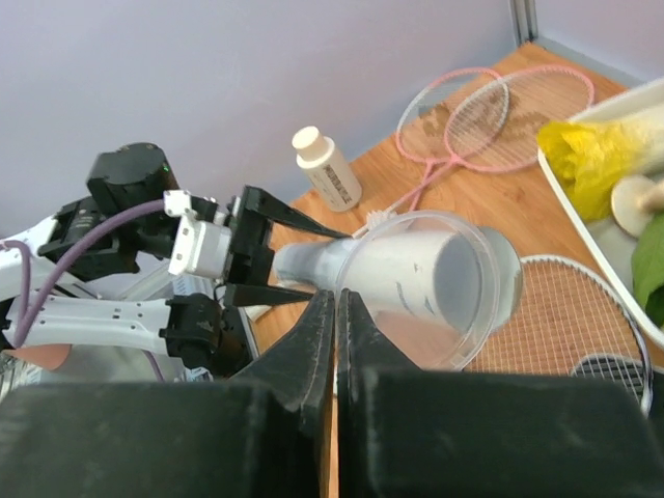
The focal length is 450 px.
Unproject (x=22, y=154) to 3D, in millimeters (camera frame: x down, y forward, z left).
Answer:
(-150, 700, 488)

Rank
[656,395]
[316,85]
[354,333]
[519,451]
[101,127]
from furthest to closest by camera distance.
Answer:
[316,85], [101,127], [656,395], [354,333], [519,451]

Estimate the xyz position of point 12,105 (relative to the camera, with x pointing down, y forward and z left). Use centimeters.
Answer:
(-21.2, 65.3, 46.9)

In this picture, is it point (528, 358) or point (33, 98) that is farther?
point (33, 98)

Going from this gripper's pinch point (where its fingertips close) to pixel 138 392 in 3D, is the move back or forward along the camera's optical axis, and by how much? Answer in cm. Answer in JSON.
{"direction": "back", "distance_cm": 11.5}

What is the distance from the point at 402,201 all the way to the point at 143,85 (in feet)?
1.479

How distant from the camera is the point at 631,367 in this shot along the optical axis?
0.451 meters

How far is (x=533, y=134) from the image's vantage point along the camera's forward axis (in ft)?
2.259

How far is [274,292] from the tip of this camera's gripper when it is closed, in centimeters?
28.0

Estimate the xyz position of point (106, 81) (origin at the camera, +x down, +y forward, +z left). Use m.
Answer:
(-0.256, 0.677, 0.344)

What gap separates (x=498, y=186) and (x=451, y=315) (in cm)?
47.6

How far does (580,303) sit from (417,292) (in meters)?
0.352

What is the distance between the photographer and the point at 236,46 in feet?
2.325

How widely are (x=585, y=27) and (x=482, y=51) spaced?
19.1 centimetres

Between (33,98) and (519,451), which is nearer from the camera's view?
(519,451)

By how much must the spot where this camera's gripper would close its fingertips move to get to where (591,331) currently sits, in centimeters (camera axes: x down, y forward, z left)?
(7.6, 34.6, -29.7)

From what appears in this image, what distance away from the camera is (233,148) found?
823 mm

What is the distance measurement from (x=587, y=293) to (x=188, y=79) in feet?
2.152

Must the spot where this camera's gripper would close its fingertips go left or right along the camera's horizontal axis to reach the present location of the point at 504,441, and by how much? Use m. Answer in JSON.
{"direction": "right", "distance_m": 0.016}

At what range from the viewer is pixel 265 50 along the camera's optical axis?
2.385ft

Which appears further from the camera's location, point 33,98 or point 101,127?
point 101,127

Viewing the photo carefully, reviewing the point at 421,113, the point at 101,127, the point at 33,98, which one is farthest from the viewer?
the point at 421,113

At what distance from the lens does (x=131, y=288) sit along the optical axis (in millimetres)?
931

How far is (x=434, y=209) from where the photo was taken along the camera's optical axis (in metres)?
0.724

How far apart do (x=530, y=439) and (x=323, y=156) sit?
69.7cm

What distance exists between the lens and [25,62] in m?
0.625

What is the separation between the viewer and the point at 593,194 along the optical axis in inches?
20.75
